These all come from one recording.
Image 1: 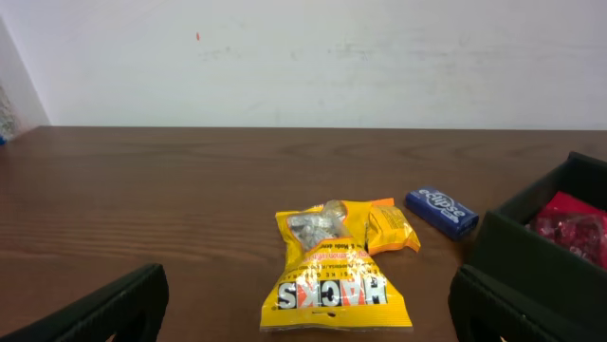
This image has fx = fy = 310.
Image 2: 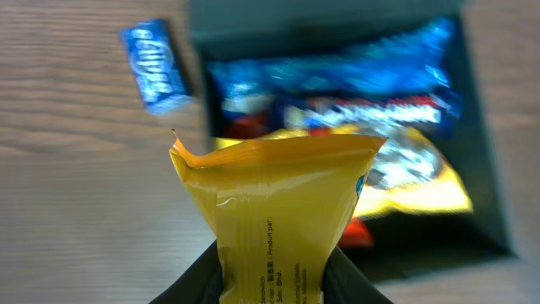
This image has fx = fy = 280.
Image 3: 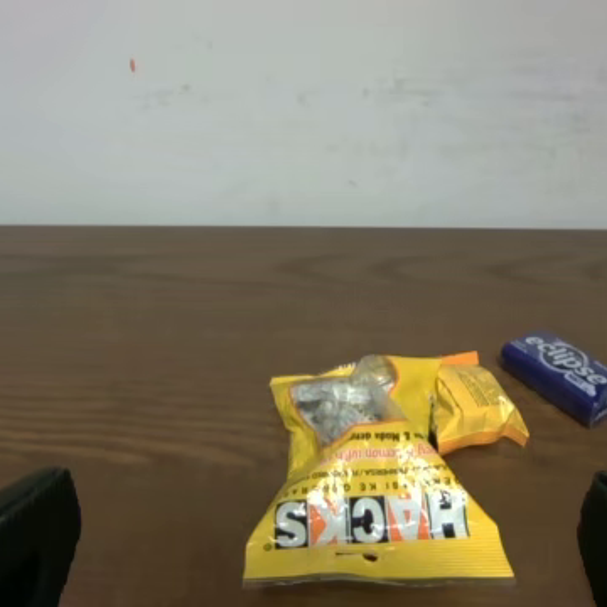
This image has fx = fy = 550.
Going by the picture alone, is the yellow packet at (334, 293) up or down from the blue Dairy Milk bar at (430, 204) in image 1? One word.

down

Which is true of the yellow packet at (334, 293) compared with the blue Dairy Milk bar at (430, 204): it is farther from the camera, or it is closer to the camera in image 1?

closer

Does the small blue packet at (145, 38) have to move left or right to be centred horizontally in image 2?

right

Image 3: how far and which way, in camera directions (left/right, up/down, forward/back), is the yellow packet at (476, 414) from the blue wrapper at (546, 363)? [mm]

58 left, 25 down, 42 back

